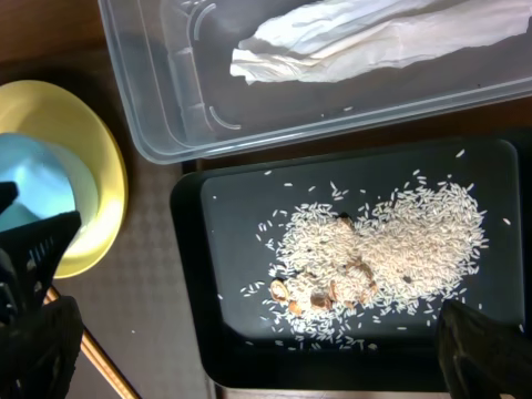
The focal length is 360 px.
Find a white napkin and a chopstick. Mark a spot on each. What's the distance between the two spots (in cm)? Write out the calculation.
White napkin: at (339, 38), depth ≈ 25.1 cm
Chopstick: at (91, 348), depth ≈ 37.7 cm
Difference across the image ≈ 35.6 cm
Depth difference = 37.7 − 25.1 = 12.6 cm
Total distance = √(difference across the image² + depth difference²) = √(35.6² + 12.6²) = 37.8 cm
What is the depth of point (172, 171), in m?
0.32
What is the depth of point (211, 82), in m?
0.30
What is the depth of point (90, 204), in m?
0.31
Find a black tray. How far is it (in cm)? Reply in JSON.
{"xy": [226, 200], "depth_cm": 31.5}
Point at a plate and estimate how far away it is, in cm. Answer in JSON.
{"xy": [31, 109], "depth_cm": 33.9}
